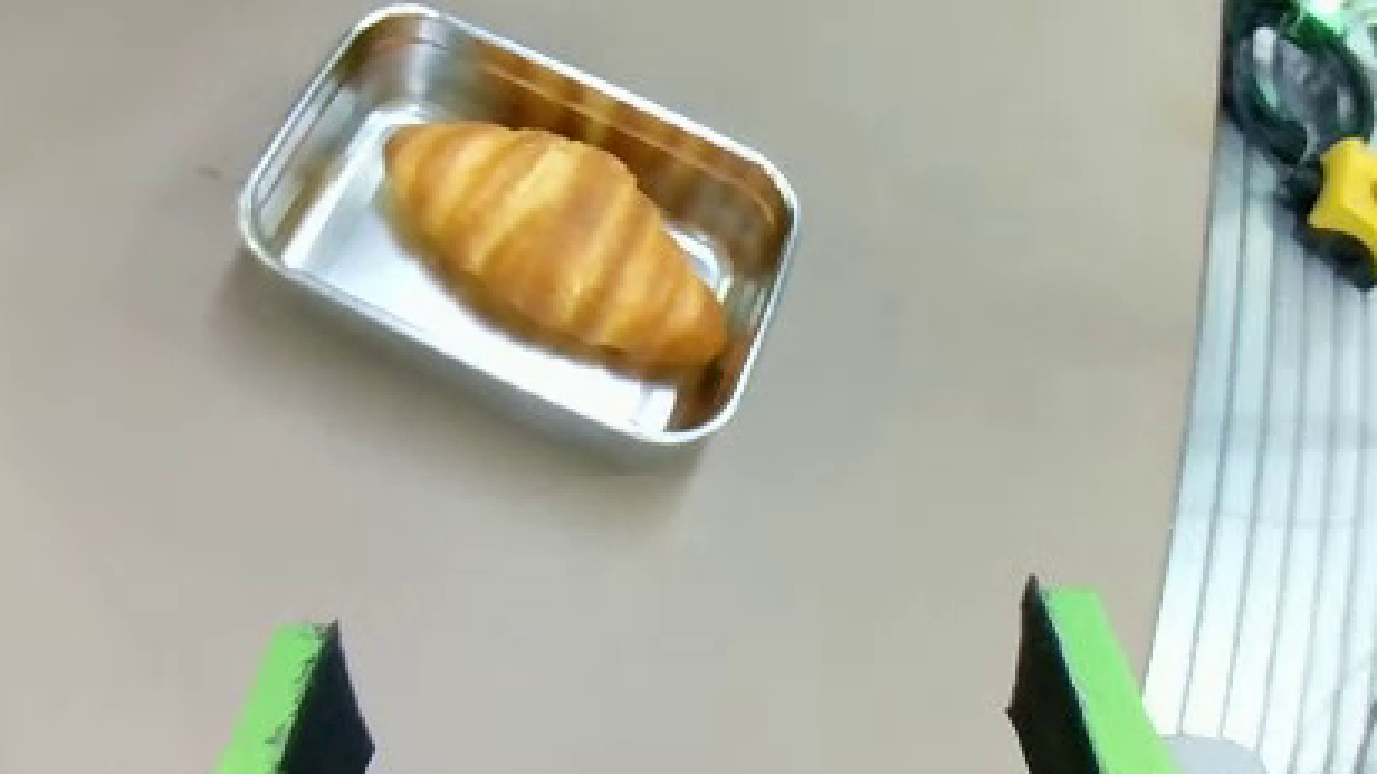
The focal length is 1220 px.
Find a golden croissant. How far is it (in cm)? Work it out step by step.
Position in the image: (544, 229)
Edges: (388, 182), (709, 289)
Span in the image = √((709 − 388)² + (289 − 182)²) = 338 px
True span ≈ 12.9 cm
Distance = focal length × true span / span in the image = 1220 × 12.9 / 338 = 46.6 cm
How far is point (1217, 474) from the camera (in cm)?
69.1
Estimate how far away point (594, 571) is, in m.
0.425
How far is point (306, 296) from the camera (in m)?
0.442
